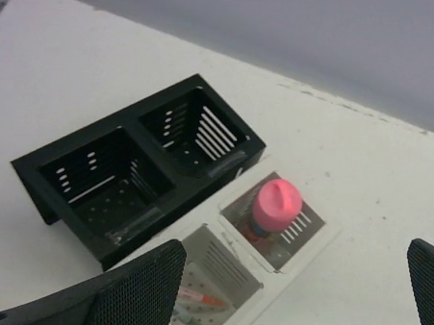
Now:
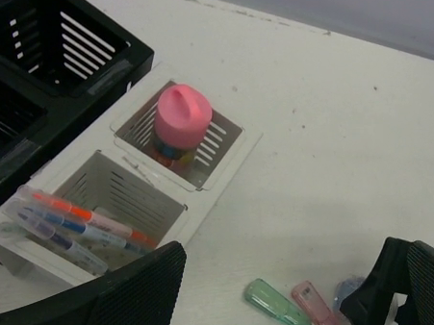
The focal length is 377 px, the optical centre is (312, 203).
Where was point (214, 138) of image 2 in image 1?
[299, 224]
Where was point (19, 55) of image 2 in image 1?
[166, 133]
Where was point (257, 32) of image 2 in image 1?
[358, 125]
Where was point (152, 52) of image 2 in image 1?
[264, 146]
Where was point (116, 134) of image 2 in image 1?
[222, 212]
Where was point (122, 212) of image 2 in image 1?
[209, 271]
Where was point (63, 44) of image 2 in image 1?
[199, 127]
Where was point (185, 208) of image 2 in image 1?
[261, 286]
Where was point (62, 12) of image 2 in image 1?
[204, 106]
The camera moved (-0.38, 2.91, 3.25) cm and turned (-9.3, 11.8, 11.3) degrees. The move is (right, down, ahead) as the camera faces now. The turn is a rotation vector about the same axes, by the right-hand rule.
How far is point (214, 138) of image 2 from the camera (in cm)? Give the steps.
Same point in image 1: (299, 224)
Lens distortion: small
With the camera's turn undone = (299, 224) rotated by (9.3, -11.8, -11.3) degrees = (218, 173)
Shift in y = 173 - 138 = 35 px
Pixels from centre = 173 - 203 = -30 px
Depth = (focal length * move down - pixels from centre * move ahead) / shift = (377 * 2.91 - (-30) * 3.25) / 35 = (1097.07 - (-97.5)) / 35 = 1194.57 / 35 = 34.1 cm
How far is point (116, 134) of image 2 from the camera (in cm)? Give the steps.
Same point in image 1: (222, 212)
Lens distortion: small
With the camera's turn undone = (222, 212) rotated by (9.3, -11.8, -11.3) degrees = (132, 176)
Shift in y = 176 - 134 = 42 px
Pixels from centre = 176 - 203 = -27 px
Depth = (focal length * move down - pixels from centre * move ahead) / shift = (377 * 2.91 - (-27) * 3.25) / 42 = (1097.07 - (-87.75)) / 42 = 1184.82 / 42 = 28.2 cm
